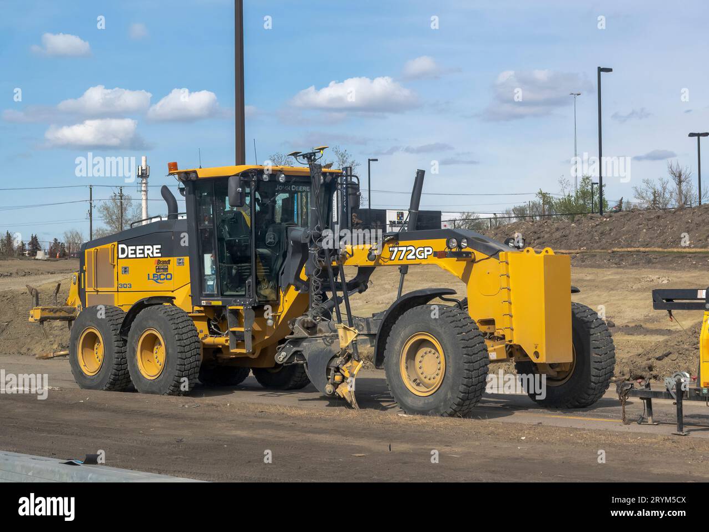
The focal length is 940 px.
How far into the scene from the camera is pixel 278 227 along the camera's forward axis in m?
13.8

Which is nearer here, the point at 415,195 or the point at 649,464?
the point at 649,464

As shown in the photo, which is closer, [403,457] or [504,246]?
[403,457]

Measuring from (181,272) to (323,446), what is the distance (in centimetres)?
606

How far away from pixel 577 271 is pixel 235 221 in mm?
16827

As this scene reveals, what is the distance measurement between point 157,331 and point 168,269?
124 cm

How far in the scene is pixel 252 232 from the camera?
1364 centimetres

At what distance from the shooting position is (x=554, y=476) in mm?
7708

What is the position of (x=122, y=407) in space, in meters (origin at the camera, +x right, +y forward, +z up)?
(-3.17, 12.86, -1.92)

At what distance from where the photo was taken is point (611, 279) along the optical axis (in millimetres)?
26285

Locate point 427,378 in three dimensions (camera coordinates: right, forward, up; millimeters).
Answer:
(879, 11299, -1348)

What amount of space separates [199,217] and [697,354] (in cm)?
842

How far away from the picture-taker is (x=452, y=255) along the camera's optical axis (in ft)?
38.4

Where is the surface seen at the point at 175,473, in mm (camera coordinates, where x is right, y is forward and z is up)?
(-1521, 8012, -1764)

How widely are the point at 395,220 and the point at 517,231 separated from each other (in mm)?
27716

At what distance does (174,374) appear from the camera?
13.8 meters

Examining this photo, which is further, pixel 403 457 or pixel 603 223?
pixel 603 223

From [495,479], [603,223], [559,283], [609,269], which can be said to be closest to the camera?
[495,479]

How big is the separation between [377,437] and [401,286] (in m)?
3.35

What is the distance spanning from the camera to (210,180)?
14.2 m

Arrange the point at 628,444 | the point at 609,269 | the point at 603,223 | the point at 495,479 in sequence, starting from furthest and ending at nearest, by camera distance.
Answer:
the point at 603,223 → the point at 609,269 → the point at 628,444 → the point at 495,479

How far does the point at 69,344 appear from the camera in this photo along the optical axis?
1568 centimetres

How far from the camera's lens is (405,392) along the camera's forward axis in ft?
37.3
